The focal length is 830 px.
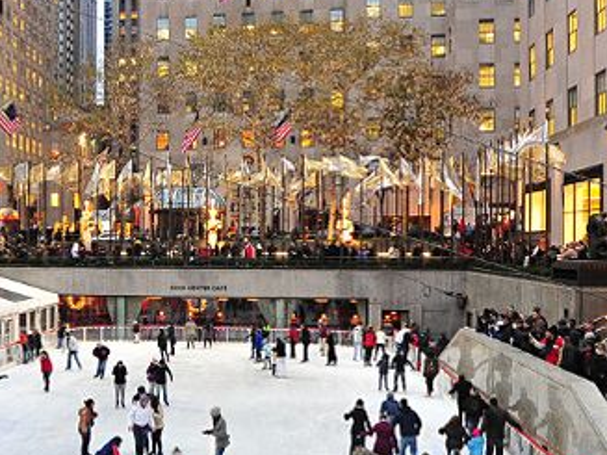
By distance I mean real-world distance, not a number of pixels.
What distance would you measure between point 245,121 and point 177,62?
9.08 m

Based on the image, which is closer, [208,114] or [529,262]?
[529,262]

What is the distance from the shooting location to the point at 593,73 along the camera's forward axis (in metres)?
35.8

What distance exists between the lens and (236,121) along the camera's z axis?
61.4 meters

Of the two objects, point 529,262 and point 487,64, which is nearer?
point 529,262

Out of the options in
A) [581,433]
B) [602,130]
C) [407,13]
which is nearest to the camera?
[581,433]

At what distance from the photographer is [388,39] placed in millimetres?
56467

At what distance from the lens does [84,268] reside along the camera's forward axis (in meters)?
37.8

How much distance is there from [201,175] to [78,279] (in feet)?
54.7

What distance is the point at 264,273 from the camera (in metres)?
37.9

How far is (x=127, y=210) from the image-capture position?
69.0m

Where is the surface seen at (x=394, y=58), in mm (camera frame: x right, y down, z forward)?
(5916, -11334, 58379)

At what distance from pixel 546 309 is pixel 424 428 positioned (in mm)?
7889

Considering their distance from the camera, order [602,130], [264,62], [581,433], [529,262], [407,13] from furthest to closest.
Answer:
[407,13]
[264,62]
[602,130]
[529,262]
[581,433]

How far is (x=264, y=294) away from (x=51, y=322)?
9.81 metres

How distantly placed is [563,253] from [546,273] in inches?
79.7

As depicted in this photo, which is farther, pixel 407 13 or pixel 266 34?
pixel 407 13

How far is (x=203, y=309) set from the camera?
3917cm

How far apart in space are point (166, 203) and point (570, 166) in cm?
2500

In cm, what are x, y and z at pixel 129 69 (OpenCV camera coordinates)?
(-1327, -1203, 6247)

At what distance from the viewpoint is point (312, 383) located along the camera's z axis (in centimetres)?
2400

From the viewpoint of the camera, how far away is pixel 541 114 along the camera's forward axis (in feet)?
141

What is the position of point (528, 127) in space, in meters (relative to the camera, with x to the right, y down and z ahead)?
(10.58, -4.74, 42.43)
